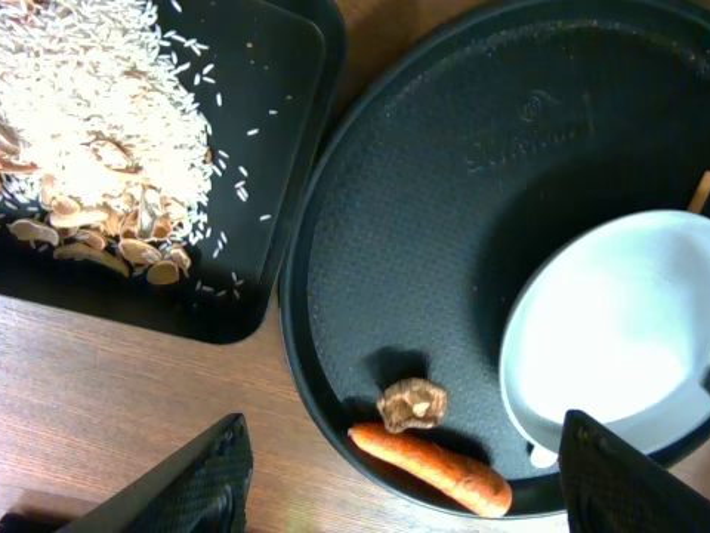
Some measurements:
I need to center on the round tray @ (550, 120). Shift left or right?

Right

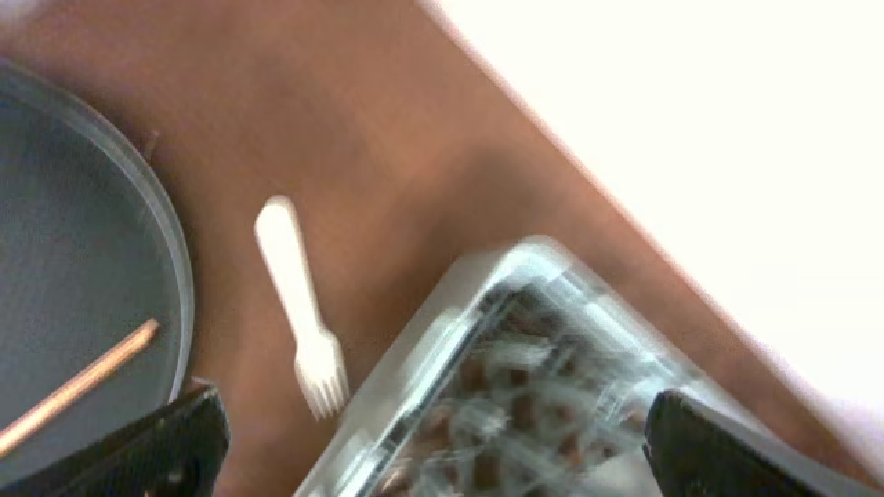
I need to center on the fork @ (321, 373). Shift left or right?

Left

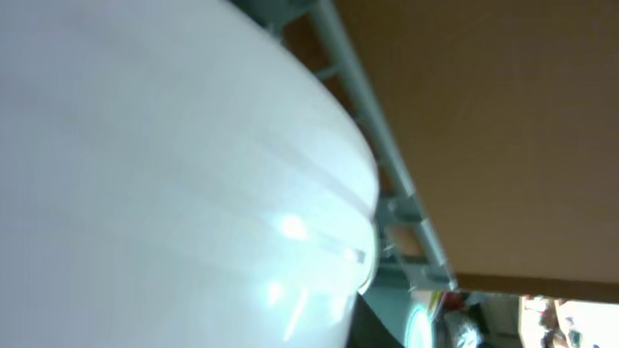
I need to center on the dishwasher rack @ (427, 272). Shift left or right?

Right

